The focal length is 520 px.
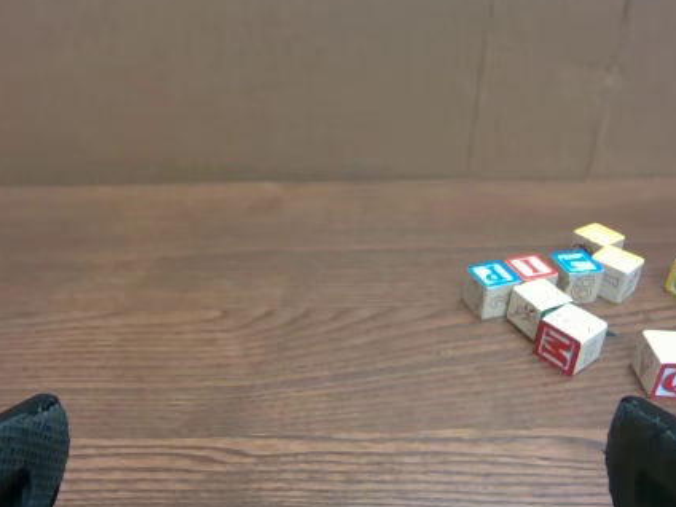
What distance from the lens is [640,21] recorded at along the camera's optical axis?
54.7 cm

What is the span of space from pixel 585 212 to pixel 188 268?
0.407 m

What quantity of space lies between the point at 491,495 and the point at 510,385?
84 mm

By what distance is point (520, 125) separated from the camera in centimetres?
60.2

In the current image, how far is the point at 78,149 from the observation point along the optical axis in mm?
619

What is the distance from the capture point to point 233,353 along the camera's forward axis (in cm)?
36.2

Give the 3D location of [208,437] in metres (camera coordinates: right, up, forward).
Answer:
(-0.075, -0.107, 0.301)

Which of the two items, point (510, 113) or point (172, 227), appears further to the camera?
point (510, 113)

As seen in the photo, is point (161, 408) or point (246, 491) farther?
point (161, 408)

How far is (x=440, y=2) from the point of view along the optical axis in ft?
1.759

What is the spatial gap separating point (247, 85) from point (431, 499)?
470 millimetres

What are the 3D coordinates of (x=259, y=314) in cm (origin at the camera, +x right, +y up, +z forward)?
(-6.1, -4.7, 40.0)

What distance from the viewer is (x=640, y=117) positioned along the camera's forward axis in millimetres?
598

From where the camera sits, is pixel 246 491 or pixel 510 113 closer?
pixel 246 491

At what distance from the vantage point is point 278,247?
0.488m

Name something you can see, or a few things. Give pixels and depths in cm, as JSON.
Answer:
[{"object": "brown cardboard wall", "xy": [217, 66], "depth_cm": 57.0}]

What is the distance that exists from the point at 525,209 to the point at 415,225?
0.419 feet

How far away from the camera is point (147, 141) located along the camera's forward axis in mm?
614
